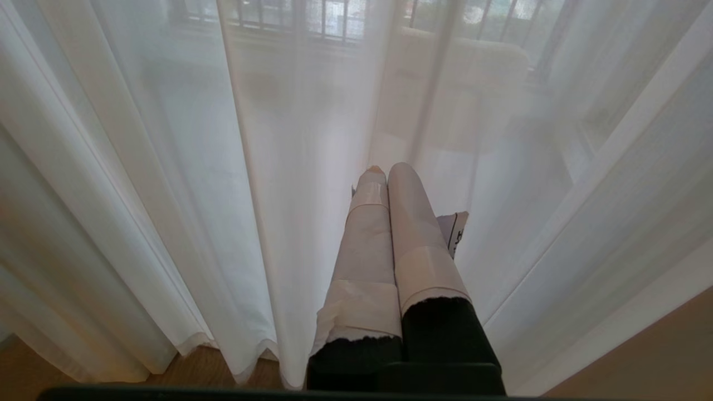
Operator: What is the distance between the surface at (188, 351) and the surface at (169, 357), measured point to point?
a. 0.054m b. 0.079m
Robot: a
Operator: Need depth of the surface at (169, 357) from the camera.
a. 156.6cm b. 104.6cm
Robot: b
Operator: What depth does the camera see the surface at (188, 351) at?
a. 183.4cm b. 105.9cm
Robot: b
